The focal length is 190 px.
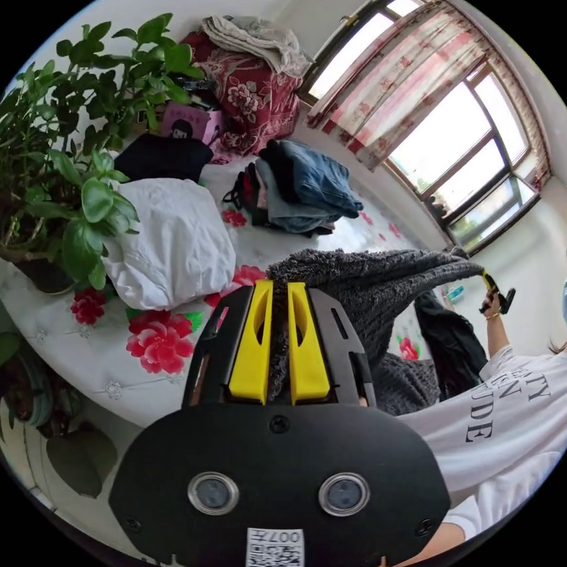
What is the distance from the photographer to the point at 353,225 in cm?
104.5

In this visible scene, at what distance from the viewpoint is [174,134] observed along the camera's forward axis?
50.2 cm

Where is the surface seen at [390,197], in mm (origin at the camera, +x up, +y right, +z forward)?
(911, 1151, 1662)

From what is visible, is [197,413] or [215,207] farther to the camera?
[215,207]

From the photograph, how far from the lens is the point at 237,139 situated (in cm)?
66.7

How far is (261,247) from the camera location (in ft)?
1.806

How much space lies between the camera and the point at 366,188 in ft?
5.370

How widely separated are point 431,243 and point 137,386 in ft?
9.448

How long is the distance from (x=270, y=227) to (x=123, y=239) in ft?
1.489

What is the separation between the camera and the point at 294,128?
1319 millimetres

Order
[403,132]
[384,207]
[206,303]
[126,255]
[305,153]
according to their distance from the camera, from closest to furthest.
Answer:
[126,255], [206,303], [305,153], [403,132], [384,207]

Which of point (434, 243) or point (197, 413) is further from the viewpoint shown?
point (434, 243)

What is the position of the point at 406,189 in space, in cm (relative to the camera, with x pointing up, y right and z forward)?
(98.6, 131.0, 155.9)

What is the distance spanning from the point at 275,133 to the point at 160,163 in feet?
3.216

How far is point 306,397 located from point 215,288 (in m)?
0.315

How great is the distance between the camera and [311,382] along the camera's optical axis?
64 millimetres

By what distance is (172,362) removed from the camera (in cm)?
28.9

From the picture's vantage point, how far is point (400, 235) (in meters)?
1.609

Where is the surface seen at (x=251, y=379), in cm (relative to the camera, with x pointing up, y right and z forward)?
(-3.6, -1.2, 6.4)

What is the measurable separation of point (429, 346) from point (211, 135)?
1529 millimetres

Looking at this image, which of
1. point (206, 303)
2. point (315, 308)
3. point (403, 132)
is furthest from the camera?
point (403, 132)

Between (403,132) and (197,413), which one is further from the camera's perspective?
(403,132)

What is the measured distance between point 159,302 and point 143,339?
0.091m
